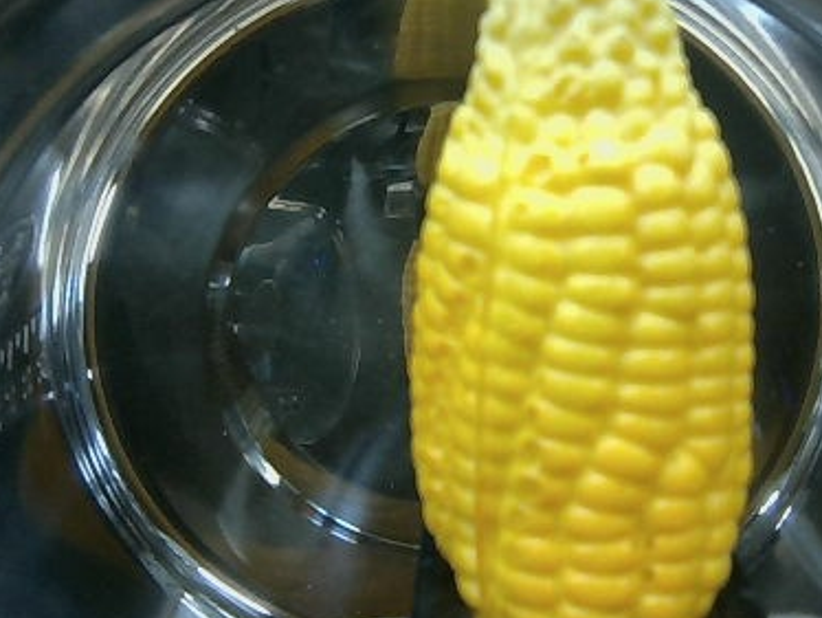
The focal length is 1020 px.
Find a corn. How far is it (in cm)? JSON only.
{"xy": [583, 306], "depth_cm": 11.1}
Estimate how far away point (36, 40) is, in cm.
15.7
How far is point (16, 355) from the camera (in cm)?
22.7
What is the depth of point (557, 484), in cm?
11.6
